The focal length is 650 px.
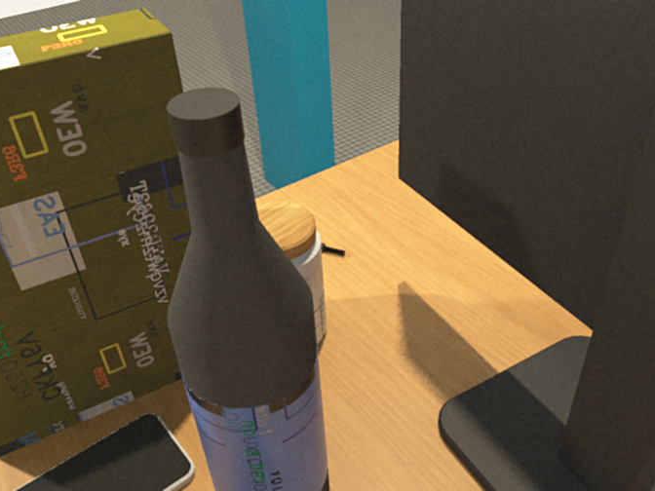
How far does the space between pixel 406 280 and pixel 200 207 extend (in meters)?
0.372

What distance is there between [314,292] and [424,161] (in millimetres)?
139

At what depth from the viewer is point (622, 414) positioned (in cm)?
38.0

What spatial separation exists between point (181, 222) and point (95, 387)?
15.2 cm

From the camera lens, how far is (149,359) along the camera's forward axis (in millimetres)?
517

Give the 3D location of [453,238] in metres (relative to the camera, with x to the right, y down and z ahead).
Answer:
(0.132, -0.008, 0.678)

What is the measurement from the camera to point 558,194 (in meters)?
0.403

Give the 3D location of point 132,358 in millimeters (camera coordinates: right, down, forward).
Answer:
(-152, 87, 507)

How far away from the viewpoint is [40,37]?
0.392 metres

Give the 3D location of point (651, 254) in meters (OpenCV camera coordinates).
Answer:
(0.161, 0.005, 0.321)

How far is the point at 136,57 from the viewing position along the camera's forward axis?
0.388 m

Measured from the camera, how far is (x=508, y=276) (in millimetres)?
627

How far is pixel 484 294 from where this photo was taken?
60.8cm

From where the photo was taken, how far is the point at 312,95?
6.916ft

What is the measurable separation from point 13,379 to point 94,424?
0.259 feet

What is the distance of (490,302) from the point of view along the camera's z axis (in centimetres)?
59.9

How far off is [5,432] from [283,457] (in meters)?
0.245
